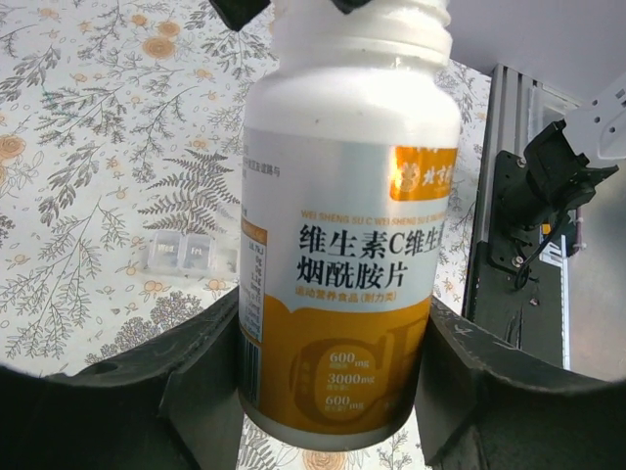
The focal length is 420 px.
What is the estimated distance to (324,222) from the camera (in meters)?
0.08

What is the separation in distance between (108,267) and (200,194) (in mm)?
122

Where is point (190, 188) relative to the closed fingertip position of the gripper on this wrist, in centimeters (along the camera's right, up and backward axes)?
(-14.2, 7.2, -32.9)

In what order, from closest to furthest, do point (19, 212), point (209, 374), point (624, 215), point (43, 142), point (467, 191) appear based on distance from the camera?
point (209, 374)
point (19, 212)
point (43, 142)
point (467, 191)
point (624, 215)

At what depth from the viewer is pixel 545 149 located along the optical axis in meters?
0.46

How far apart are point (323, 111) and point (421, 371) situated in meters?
0.08

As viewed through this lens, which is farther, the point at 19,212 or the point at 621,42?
the point at 621,42

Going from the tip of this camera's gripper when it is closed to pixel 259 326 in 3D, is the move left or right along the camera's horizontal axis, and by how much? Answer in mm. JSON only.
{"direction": "left", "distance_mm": 19}

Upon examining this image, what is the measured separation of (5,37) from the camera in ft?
1.70

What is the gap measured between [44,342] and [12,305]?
0.05 metres

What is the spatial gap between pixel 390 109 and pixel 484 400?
5.4cm

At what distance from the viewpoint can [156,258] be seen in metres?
0.43

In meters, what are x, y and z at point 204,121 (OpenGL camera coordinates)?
(-0.132, 0.139, -0.526)

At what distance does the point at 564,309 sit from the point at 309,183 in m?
0.54

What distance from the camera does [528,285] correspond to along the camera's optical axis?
513 millimetres

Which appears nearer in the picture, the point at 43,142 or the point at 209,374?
the point at 209,374

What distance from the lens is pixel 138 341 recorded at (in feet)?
1.29

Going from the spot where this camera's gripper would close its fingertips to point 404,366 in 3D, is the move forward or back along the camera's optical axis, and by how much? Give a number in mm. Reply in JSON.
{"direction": "back", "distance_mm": 48}

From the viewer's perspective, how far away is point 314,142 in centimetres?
7.9

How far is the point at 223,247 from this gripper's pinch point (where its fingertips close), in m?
0.32

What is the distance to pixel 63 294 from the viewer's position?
0.40m

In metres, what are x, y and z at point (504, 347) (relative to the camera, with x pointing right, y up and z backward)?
(0.041, -0.024, -0.086)

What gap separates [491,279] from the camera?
50.5 centimetres

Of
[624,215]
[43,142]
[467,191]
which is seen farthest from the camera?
[624,215]

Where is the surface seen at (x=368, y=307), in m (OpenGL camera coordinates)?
(0.012, -0.016, -0.090)

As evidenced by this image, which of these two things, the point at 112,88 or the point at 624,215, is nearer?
the point at 112,88
